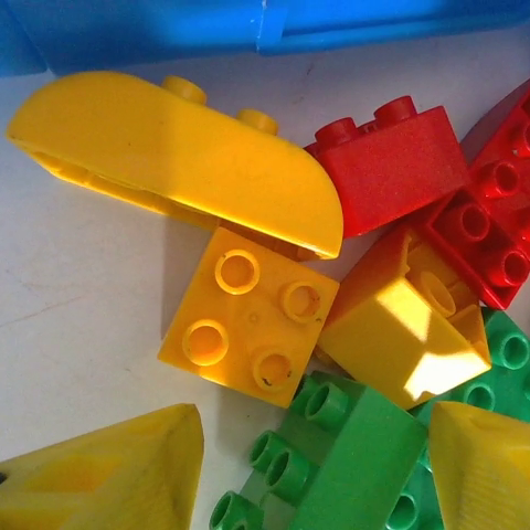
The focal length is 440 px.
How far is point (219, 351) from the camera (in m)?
0.09
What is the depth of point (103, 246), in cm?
10.5
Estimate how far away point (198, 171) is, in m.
0.08
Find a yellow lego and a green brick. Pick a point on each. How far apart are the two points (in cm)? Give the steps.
Yellow lego: at (403, 330), depth ≈ 9.8 cm
Green brick: at (332, 469), depth ≈ 8.7 cm
Gap in the image plane ≈ 3.1 cm
Depth gap = 9.8 − 8.7 = 1.1 cm
Straight-line distance = √(gap in the image plane² + depth gap²) = √(3.1² + 1.1²) = 3.3 cm
